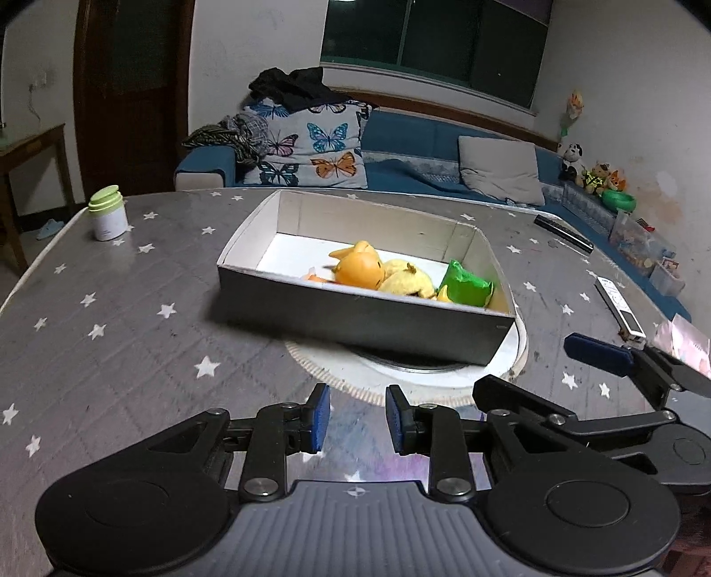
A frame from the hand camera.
Query: Has the green packet near x=466, y=284 got more than 20cm of space between it and the camera?
Result: Yes.
Query: Has the black stick near x=564, y=233 got more than 100cm of space between it and the camera?
Result: No.
Query: Has the green lid near x=106, y=197 got more than 30cm of space between it and the camera?
Result: Yes.
Query: Has the yellow plush near x=406, y=282 got more than 10cm of space between it and the camera?
Result: Yes.
Query: Has the burner near x=400, y=363 got more than 20cm of space between it and the camera?
Result: Yes.
Query: Has the open box near x=356, y=318 got more than 13cm of space between it and the camera?
Result: Yes.
